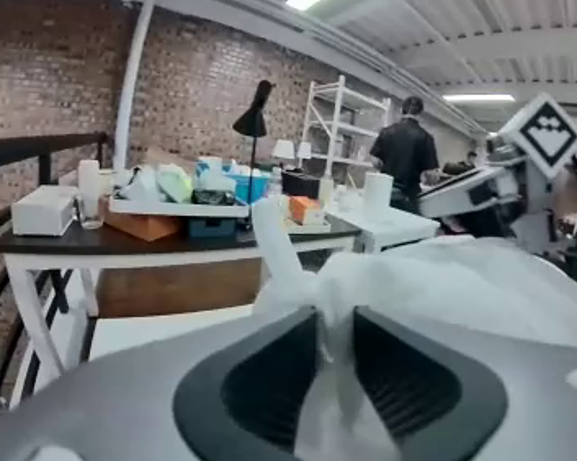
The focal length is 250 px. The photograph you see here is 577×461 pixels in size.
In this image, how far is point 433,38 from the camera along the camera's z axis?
240.5 centimetres

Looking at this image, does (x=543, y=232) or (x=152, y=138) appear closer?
(x=543, y=232)

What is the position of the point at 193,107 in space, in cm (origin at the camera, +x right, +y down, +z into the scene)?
(-107.6, -130.7, 245.5)

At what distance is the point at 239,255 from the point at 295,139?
269.0 cm

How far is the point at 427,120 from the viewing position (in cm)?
432.7

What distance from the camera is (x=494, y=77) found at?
286.5 centimetres

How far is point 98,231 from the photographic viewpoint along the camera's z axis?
2.147ft

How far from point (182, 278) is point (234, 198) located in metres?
1.325

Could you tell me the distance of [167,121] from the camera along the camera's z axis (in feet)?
7.847

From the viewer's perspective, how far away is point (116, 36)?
1822 mm

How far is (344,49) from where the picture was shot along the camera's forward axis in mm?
2844

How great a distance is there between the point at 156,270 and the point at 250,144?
1.783 meters

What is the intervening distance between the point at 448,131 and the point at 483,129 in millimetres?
816

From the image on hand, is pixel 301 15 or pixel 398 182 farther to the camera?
pixel 301 15

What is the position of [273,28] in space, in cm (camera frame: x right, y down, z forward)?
(-26.3, -245.4, 245.2)

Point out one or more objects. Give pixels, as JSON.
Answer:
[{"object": "cloth", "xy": [339, 429]}]

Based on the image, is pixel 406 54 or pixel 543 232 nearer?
pixel 543 232

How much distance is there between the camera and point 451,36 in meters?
2.241
